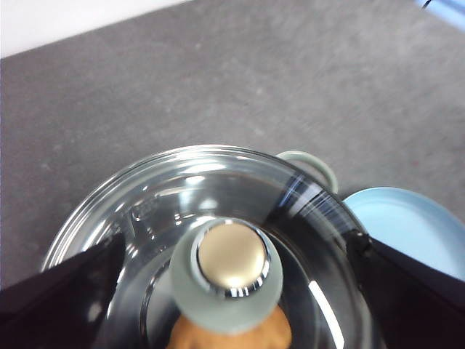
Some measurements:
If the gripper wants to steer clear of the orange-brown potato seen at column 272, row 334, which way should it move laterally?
left
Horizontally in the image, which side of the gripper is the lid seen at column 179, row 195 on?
left
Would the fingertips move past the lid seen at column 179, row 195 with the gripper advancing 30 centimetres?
yep
